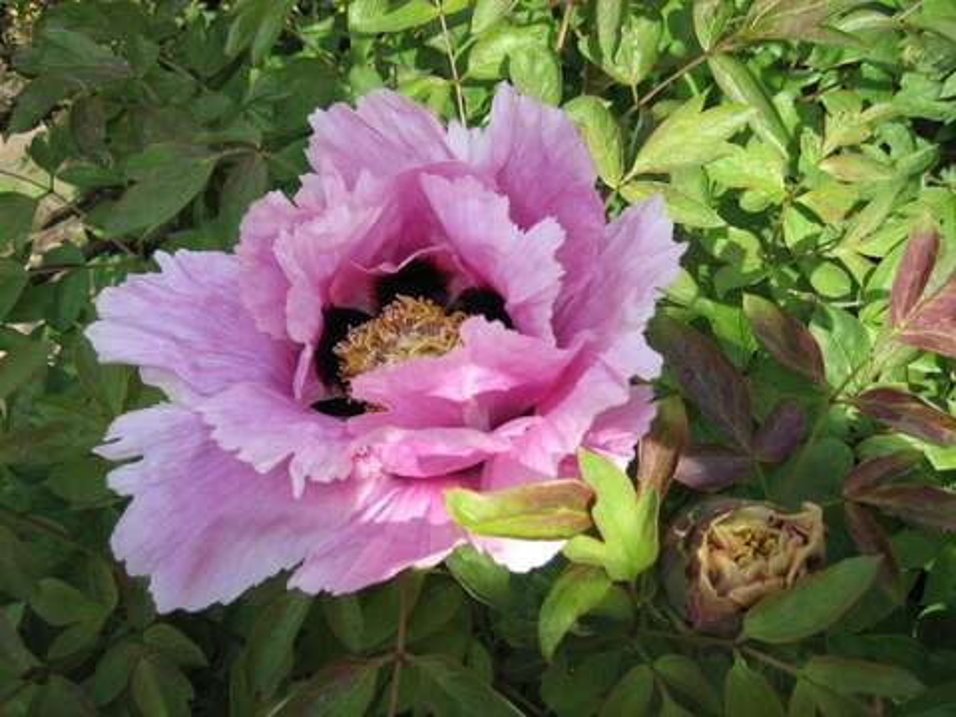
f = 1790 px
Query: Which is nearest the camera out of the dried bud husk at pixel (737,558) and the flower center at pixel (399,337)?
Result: dried bud husk
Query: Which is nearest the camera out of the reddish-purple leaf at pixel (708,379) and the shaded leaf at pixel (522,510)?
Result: shaded leaf
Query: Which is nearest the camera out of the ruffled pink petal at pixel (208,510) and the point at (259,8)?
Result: ruffled pink petal at pixel (208,510)
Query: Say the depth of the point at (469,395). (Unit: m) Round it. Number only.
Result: 0.48
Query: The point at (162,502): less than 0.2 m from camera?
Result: no
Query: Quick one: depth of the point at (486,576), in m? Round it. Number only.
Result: 0.52
